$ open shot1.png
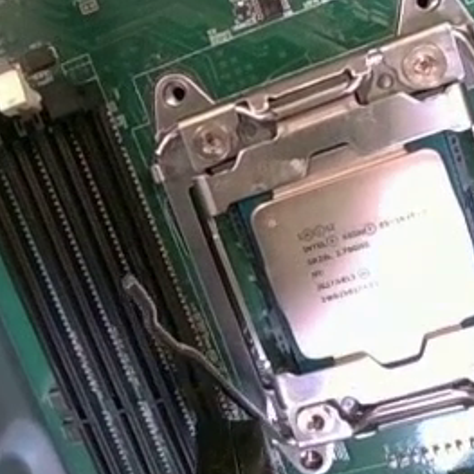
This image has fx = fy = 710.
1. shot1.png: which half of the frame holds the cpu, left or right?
right
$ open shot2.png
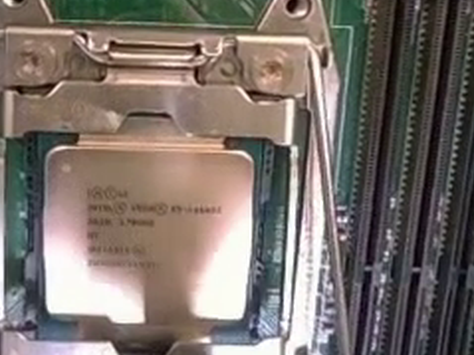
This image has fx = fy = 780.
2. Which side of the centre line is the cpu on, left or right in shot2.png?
left
